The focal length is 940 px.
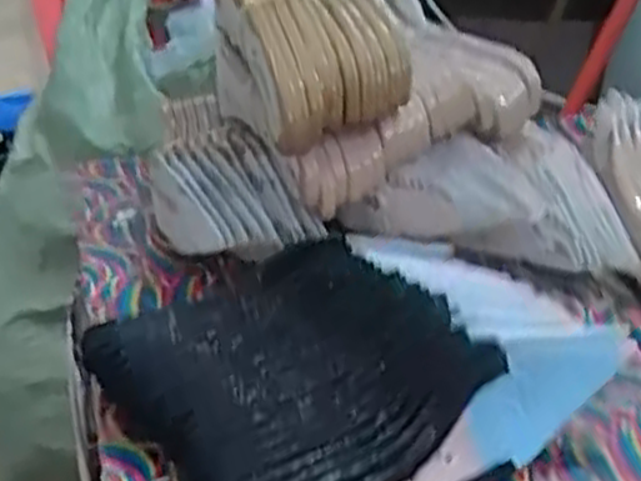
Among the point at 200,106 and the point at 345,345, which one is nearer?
the point at 345,345

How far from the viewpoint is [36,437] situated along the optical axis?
3.920 feet

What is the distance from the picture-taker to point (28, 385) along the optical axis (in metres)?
1.207

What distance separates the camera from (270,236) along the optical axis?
2.093ft

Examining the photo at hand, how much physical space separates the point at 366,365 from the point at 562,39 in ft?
3.457

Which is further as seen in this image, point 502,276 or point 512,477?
point 502,276

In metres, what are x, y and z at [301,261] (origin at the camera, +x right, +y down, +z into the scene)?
(-0.012, 0.013, 0.593)

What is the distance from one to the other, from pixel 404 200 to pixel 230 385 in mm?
229

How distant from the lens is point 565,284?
698 millimetres

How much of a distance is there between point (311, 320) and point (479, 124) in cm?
22.1

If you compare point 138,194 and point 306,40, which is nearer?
point 306,40

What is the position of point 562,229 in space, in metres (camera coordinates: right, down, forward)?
(0.175, -0.008, 0.675)

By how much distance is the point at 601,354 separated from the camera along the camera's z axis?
1.715 ft

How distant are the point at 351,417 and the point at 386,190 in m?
0.219

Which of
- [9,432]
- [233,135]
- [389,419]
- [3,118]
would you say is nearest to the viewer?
[389,419]

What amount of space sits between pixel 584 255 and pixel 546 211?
0.145 ft

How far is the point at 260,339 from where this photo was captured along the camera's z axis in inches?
21.28

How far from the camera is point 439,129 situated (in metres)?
0.673

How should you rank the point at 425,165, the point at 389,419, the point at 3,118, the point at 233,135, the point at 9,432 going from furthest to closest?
the point at 3,118 → the point at 9,432 → the point at 233,135 → the point at 425,165 → the point at 389,419

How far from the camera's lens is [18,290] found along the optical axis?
1.188 metres

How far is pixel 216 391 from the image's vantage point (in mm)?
512

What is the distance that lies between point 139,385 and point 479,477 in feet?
0.643

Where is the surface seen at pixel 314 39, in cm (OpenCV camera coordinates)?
(-0.4, -13.3, 62.3)
